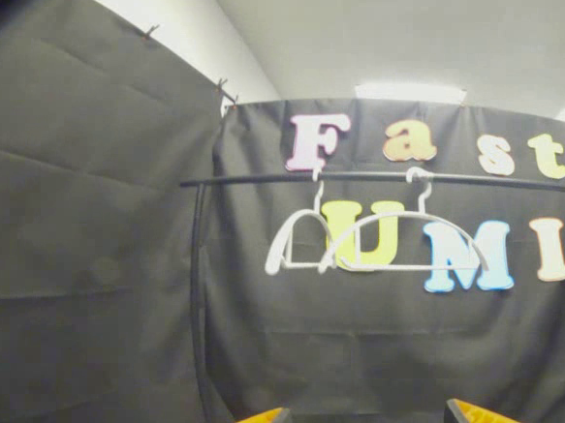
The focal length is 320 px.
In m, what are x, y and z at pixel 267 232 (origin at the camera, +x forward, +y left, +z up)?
(1.213, 0.058, -0.093)

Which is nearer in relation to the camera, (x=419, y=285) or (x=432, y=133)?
(x=419, y=285)

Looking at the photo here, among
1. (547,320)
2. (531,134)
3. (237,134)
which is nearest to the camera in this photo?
(547,320)

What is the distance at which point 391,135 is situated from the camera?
48.21 inches

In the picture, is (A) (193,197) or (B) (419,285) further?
(A) (193,197)

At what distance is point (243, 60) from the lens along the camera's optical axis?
2223mm

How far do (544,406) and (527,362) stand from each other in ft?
0.792

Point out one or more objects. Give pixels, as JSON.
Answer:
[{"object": "black rail", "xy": [403, 177]}]

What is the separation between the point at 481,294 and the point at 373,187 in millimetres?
600

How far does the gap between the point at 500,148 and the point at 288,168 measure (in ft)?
2.946

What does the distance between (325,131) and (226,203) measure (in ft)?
1.787

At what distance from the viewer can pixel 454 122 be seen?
3.808 ft

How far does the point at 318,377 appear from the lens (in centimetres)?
94.3

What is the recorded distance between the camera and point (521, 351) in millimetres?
711

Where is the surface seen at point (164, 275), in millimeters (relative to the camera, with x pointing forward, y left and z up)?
(1147, 480, -263)

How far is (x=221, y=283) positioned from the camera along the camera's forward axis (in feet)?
3.918

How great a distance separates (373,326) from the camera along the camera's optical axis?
3.048 feet

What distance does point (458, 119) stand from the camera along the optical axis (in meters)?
1.146
